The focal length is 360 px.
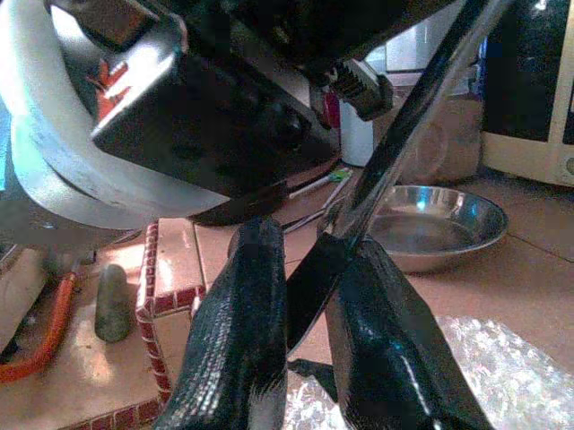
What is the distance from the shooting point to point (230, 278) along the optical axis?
72mm

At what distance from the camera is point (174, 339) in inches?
12.70

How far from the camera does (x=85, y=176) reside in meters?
0.08

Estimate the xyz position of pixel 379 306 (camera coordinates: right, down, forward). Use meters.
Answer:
(0.017, 0.017, 0.064)

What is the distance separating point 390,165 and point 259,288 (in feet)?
0.12

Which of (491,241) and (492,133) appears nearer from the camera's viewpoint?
(491,241)

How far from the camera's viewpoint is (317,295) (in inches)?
2.93

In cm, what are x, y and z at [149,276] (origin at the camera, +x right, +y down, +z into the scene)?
(-13.5, 6.7, 36.1)

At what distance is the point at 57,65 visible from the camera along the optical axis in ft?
0.24

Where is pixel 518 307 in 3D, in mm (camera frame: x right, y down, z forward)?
(166, 69, 252)

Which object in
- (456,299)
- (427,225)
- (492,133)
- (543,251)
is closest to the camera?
(456,299)

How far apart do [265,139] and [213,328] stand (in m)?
0.04

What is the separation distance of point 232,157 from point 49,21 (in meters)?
0.05

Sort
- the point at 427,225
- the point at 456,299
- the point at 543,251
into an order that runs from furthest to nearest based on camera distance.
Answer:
the point at 427,225, the point at 543,251, the point at 456,299

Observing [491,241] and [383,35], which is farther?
[491,241]

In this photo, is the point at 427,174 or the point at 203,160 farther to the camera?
the point at 427,174

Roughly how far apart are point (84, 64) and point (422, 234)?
0.35 metres

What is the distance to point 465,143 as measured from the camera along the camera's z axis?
0.45 m

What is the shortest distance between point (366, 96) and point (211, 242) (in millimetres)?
322

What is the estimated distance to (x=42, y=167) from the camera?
0.340ft

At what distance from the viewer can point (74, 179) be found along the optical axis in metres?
0.09

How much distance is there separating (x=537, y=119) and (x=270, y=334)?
44.7cm

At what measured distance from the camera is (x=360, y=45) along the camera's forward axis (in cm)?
6.6
